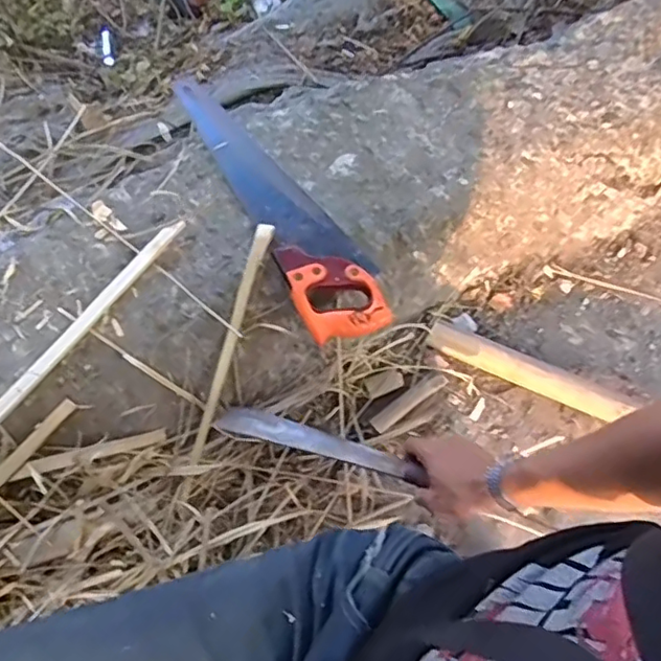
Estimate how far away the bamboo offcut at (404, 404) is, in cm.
88.1
